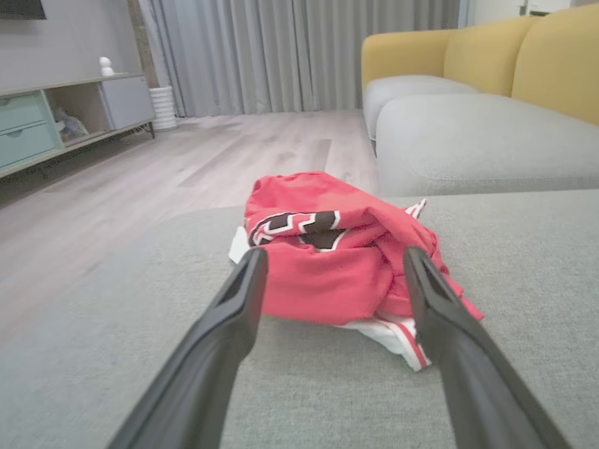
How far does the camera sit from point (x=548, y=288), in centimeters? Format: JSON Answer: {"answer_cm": 23.4}
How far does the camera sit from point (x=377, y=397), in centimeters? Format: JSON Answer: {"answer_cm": 18.6}
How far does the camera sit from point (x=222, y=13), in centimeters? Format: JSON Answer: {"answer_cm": 334.5}
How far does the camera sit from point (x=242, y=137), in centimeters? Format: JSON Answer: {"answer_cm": 263.3}
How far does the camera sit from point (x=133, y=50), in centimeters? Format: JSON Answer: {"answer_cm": 297.0}
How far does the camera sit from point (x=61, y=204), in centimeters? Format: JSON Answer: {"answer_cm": 166.4}
